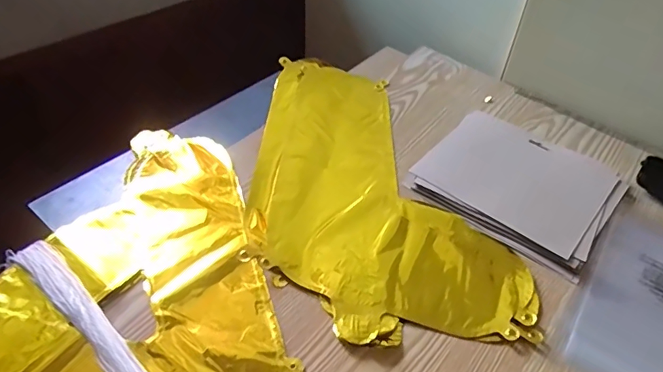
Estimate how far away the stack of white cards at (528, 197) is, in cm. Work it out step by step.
Opposite edges: (436, 143), (601, 230)
Physical span ≈ 21.8 cm
Span in the image = √((601 - 436)² + (230 - 143)²) = 187 px
Focal length ≈ 480 px
Distance = focal length · physical span / span in the image = 480 · 21.8 / 187 = 56.0 cm
